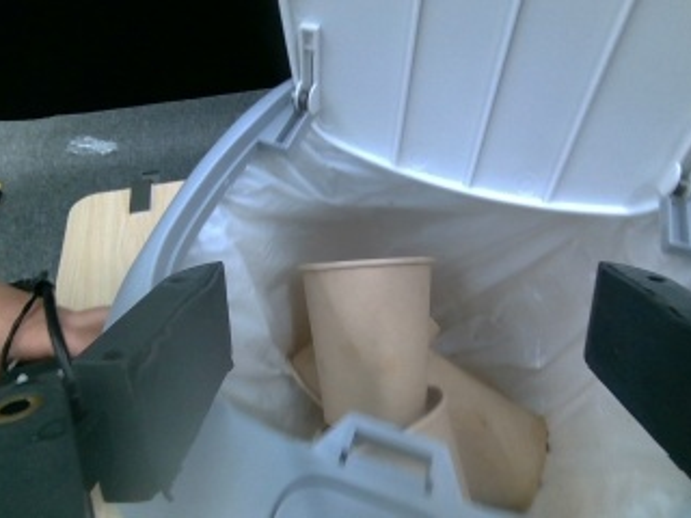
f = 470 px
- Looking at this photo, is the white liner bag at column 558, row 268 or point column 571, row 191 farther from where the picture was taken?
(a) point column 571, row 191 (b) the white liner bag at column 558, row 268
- b
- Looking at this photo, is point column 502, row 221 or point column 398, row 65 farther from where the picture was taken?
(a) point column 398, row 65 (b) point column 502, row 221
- b
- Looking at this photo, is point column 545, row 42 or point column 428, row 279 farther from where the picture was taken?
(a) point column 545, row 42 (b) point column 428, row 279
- b
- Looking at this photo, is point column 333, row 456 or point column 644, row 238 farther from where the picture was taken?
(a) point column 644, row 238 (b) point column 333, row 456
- a
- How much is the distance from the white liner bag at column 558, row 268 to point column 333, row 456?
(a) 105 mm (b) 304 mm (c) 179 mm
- c
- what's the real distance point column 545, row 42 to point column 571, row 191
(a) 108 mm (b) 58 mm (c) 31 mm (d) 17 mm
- b
